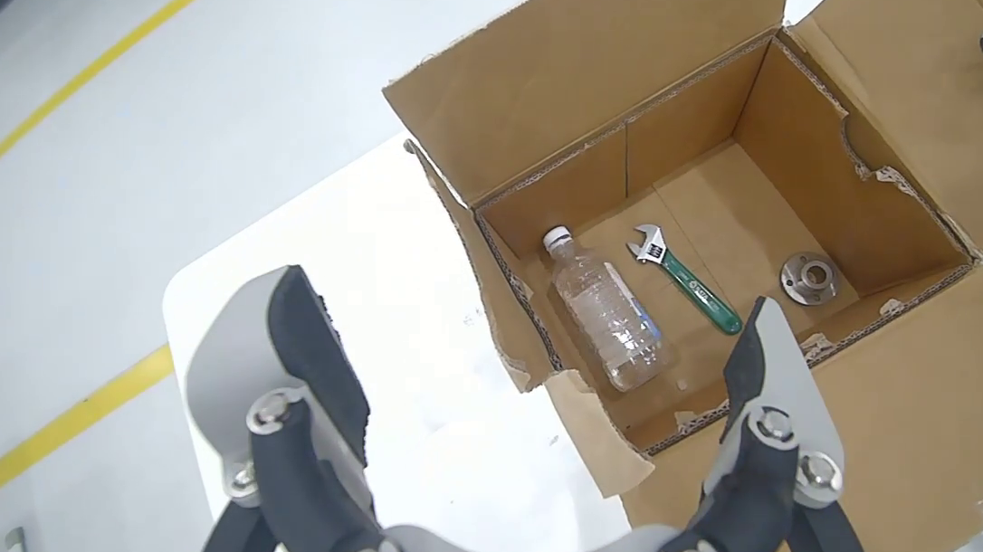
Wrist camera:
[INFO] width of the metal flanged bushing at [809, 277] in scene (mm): 57
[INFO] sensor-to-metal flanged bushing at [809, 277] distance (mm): 450
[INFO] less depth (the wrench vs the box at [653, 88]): box
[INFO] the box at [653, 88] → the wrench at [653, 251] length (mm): 186
